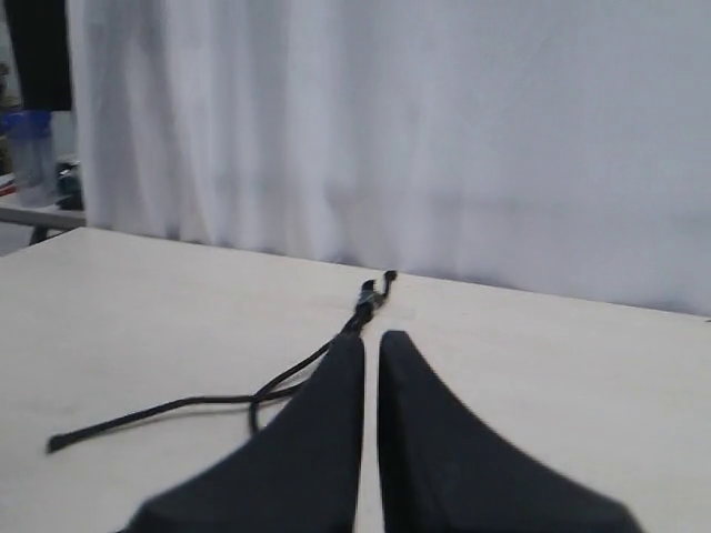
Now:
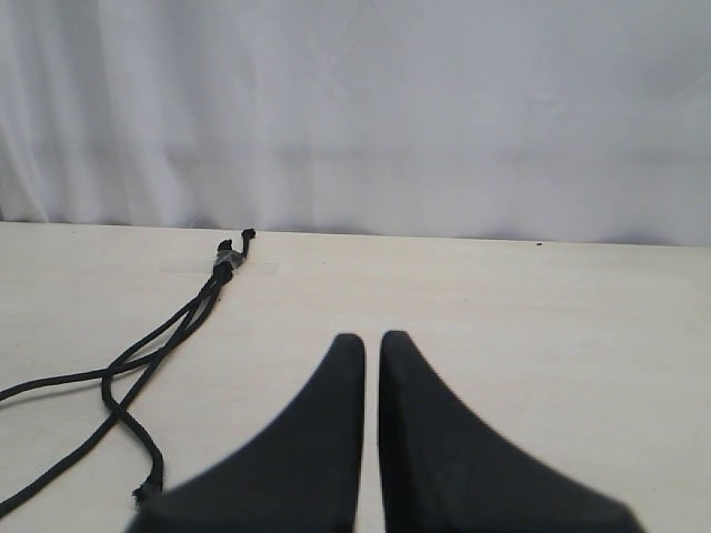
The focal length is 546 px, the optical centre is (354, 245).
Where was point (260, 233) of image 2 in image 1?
[401, 276]
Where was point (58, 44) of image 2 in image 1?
[244, 91]
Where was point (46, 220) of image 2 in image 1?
[213, 243]
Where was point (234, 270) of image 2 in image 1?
[375, 311]
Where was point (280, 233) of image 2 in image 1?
[421, 278]
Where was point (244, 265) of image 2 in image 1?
[384, 307]
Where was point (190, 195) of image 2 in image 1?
[340, 233]
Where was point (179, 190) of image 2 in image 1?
[331, 227]
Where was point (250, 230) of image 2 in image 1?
[392, 272]
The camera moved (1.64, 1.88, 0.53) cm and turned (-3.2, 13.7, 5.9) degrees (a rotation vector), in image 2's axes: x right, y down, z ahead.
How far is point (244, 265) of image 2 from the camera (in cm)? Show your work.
Match in image 1: (384, 307)
Lens distortion: small
Without the rotation = (384, 307) rotated by (3.2, -13.7, -5.9) degrees = (257, 280)
Shift in y = 280 - 265 = 15 px
Pixels from centre = 280 - 245 = 35 px
Depth = (focal length * move down - pixels from centre * move ahead) / shift = (546 * 1.88 - 35 * 0.53) / 15 = (1026.48 - 18.55) / 15 = 1007.93 / 15 = 67.2 cm
